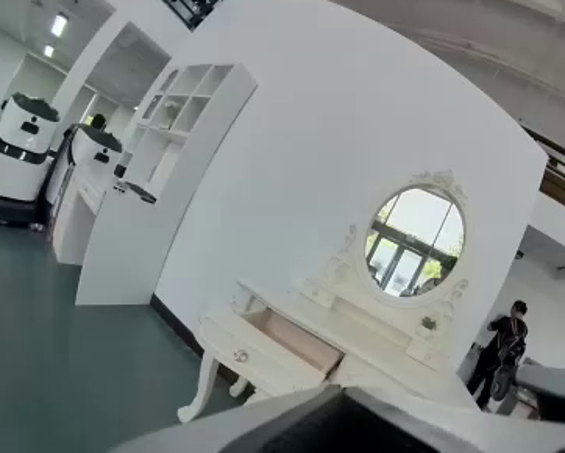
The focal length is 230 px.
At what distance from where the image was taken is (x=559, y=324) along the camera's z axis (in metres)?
1.951

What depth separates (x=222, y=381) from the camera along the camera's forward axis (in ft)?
4.225

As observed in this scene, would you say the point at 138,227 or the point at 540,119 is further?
the point at 540,119

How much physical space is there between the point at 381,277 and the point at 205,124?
4.998 feet

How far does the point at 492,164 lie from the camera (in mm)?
898

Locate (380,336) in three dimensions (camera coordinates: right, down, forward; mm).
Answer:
(407, 470, 871)

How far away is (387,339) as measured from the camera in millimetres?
875

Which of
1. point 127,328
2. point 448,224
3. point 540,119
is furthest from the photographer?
point 540,119

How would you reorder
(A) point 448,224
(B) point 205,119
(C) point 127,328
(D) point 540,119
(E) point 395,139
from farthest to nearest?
(D) point 540,119 → (B) point 205,119 → (C) point 127,328 → (E) point 395,139 → (A) point 448,224

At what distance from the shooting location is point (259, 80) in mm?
1849

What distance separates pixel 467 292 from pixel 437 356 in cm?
34.1

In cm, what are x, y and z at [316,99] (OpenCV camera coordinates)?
(18.8, -85.2, 152.0)

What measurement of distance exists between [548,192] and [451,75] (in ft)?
9.032

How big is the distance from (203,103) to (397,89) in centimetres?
129.3

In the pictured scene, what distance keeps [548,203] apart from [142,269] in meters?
4.442

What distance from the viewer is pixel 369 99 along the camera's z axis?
1.329 m

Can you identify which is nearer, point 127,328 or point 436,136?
point 436,136

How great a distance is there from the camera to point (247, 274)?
139.5 cm

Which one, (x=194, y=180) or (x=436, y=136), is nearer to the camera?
(x=436, y=136)

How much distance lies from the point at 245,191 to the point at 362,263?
34.90 inches

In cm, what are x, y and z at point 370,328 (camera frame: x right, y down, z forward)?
(38.3, 45.5, 92.9)

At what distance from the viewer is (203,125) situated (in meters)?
1.654

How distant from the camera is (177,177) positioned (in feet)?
5.425
